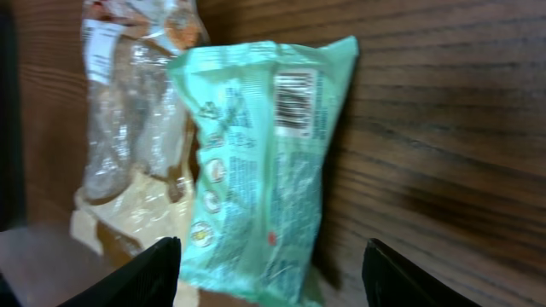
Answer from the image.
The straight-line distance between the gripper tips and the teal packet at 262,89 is 64 mm.
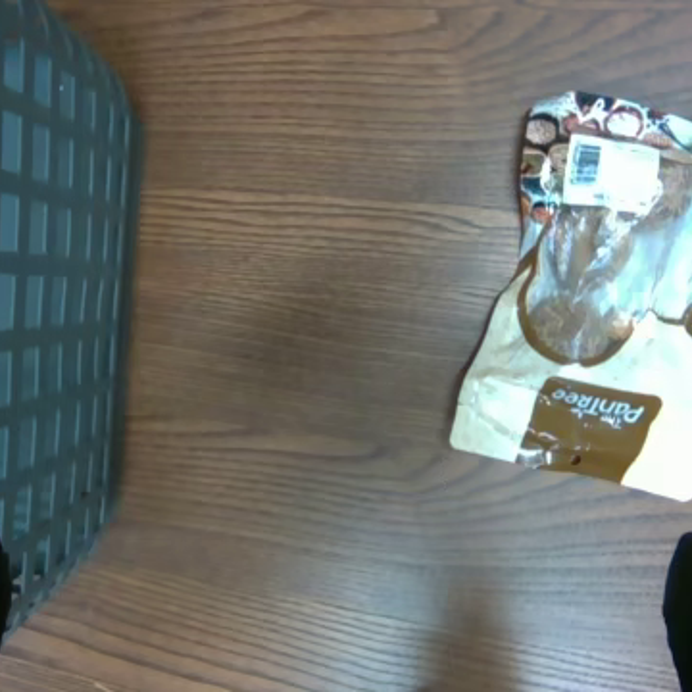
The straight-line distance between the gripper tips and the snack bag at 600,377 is 320 mm.
